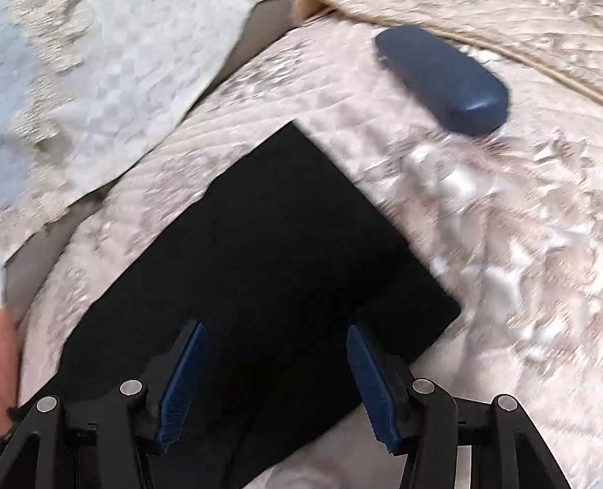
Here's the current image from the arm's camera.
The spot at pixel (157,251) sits 26.2cm from the camera.
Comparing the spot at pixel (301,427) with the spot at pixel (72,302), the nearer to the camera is the spot at pixel (301,427).
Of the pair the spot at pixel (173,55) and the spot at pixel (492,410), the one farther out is the spot at pixel (173,55).
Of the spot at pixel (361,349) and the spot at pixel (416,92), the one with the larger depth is the spot at pixel (416,92).
